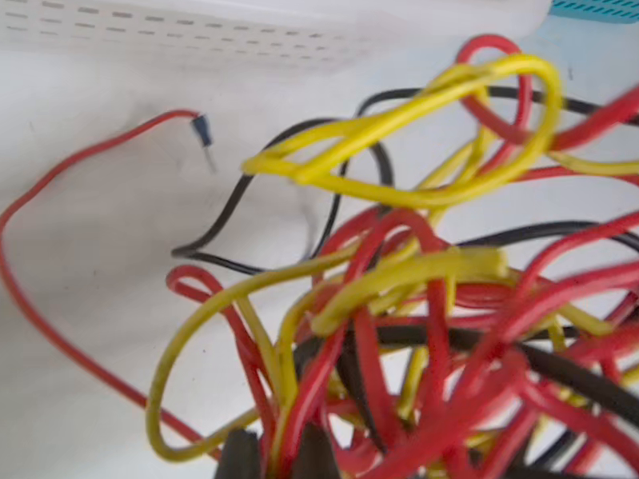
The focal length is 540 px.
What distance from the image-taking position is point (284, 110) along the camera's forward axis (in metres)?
0.256

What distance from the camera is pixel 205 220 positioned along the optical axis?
224mm

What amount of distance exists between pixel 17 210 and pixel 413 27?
0.503 feet

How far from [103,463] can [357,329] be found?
13.2 centimetres

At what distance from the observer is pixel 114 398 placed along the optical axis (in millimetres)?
194

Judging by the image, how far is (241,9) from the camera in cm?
13.6

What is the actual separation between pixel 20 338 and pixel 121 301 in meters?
0.036

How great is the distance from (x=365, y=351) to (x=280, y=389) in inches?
0.73

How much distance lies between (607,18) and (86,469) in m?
0.430

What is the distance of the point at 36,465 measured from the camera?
0.587 ft

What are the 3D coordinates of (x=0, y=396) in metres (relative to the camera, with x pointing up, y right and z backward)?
(-0.048, -0.106, -0.177)

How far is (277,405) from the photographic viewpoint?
103mm

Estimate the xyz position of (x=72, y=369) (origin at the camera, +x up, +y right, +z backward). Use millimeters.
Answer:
(-41, -87, -189)

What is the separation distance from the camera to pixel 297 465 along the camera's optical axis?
0.089m

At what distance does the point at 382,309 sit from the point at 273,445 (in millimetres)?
30

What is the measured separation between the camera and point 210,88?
0.785ft

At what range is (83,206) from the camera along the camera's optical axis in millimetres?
202

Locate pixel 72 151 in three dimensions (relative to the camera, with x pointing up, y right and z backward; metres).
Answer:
(0.033, -0.099, -0.203)
